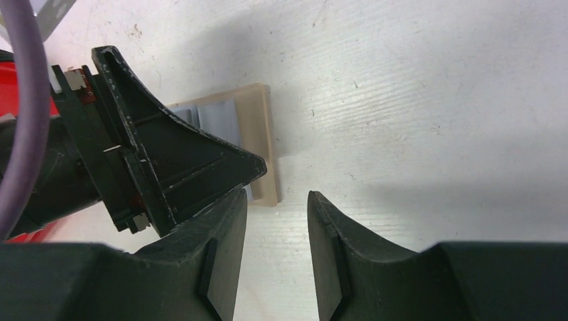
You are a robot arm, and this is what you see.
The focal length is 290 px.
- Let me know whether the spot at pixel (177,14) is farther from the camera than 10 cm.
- yes
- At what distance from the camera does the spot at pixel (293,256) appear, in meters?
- around 0.249 m
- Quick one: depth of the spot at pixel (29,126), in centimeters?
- around 9.3 cm
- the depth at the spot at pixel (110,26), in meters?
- around 0.325 m
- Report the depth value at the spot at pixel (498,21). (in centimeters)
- around 17.5 cm
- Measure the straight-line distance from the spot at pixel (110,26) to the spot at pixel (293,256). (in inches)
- around 12.6 in
